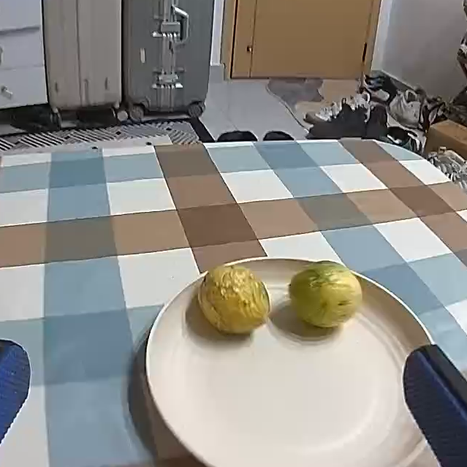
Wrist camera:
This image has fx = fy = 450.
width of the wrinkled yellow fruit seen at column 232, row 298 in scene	1.7 in
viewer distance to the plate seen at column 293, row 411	10.5 in
